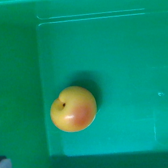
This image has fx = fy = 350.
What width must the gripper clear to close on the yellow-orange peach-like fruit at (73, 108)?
61 millimetres
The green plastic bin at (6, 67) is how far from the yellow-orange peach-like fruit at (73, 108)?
99 millimetres
